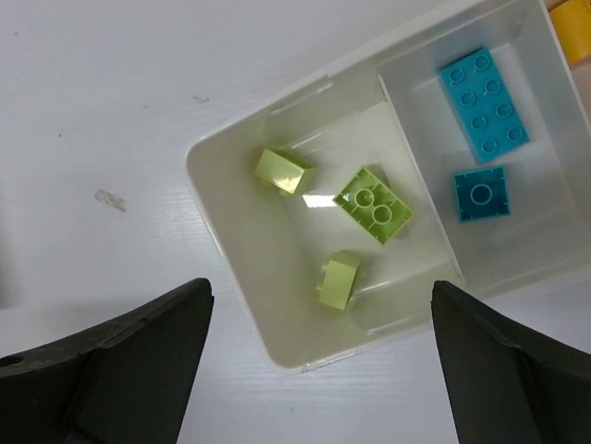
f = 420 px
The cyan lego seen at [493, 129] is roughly 3.3cm across.
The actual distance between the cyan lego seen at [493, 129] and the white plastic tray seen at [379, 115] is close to 7.7cm.
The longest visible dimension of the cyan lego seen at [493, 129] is 6.3cm.
